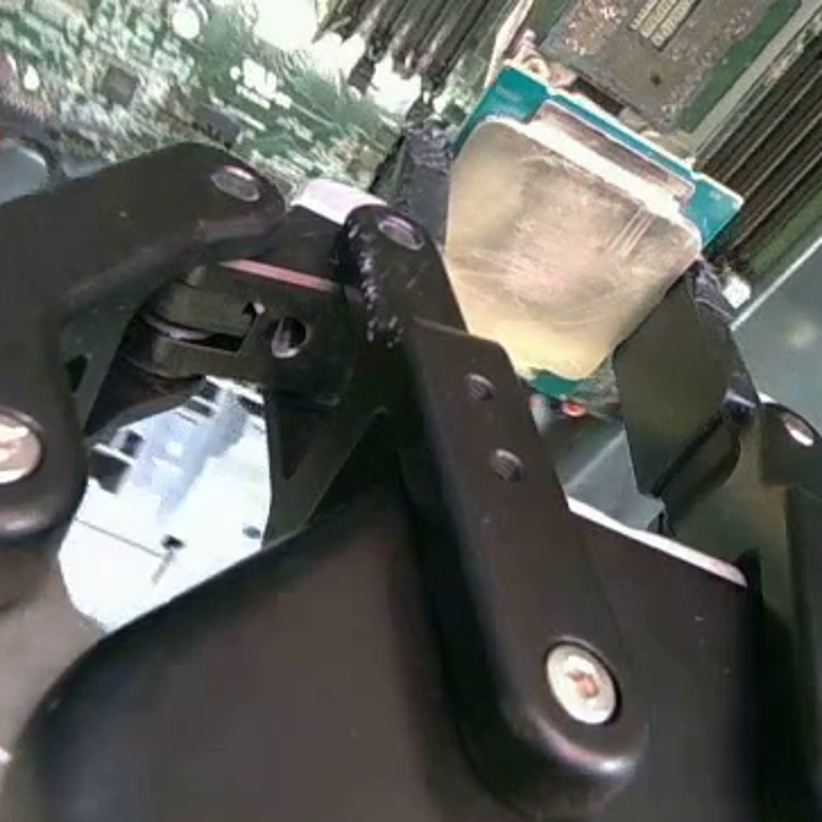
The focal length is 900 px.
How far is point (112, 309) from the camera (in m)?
0.084
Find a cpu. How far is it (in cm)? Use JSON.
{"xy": [569, 241], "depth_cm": 14.4}
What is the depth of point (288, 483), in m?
0.103
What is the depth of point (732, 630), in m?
0.084
